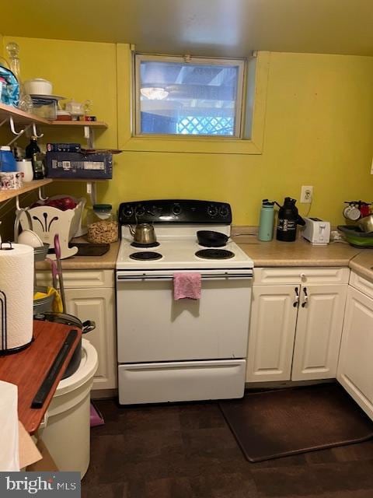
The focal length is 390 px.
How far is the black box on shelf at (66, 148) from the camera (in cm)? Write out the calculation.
Edges: (46, 147), (81, 147)
Real size: about 19.4 cm
Size in the image = 81 - 46 = 35 px
Distance = focal length * real size / size in the image = 390 * 19.4 / 35 = 216.2 cm
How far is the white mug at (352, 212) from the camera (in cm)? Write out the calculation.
Edges: (343, 212), (360, 213)
Real size: about 11.9 cm
Size in the image = sqrt((360 - 343)^2 + (213 - 212)^2) = 17 px
Distance = focal length * real size / size in the image = 390 * 11.9 / 17 = 273.0 cm
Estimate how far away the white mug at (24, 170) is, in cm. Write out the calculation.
Edges: (23, 158), (27, 182)
Real size: about 11.3 cm
Size in the image = sqrt((27 - 23)^2 + (182 - 158)^2) = 24 px
Distance = focal length * real size / size in the image = 390 * 11.3 / 24 = 183.6 cm
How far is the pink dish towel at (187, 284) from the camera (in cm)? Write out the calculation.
Edges: (173, 285), (201, 285)
Real size: about 14.8 cm
Size in the image = 201 - 173 = 28 px
Distance = focal length * real size / size in the image = 390 * 14.8 / 28 = 206.1 cm
